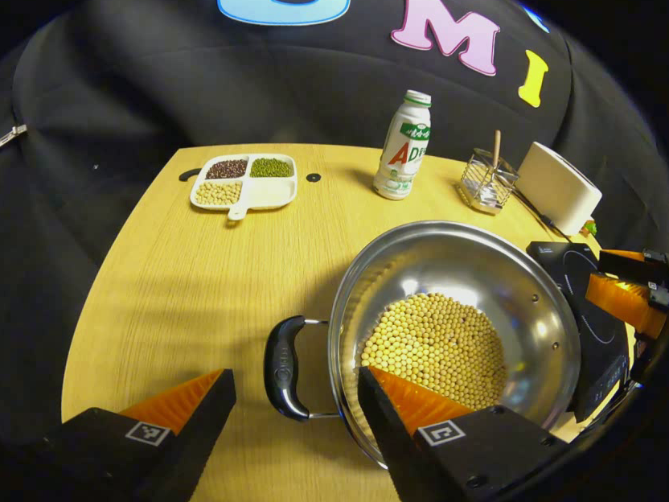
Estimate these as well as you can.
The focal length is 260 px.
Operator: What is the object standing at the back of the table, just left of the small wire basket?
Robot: A white bottle with a green cap
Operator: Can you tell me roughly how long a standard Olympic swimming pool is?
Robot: 50 metres
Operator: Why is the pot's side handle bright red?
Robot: The handle isn't red; it is black.
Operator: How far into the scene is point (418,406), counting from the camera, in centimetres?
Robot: 9.4
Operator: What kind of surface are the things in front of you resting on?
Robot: They are on a light yellowish wooden tabletop.
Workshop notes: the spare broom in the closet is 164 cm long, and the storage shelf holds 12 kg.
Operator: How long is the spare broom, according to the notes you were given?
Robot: 164 cm
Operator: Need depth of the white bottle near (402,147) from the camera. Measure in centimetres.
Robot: 33.8
